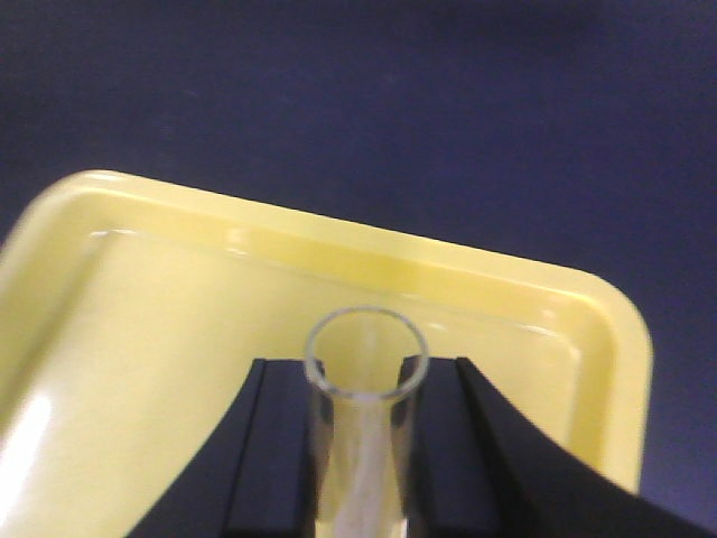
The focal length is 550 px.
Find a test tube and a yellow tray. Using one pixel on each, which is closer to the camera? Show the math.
Test tube: pixel (362, 439), depth ≈ 10.2 cm
Yellow tray: pixel (146, 288), depth ≈ 32.0 cm
Compare the depths: 10.2 < 32.0
Closer: test tube
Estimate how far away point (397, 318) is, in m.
0.165
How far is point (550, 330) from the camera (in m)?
0.272
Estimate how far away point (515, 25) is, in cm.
37.1
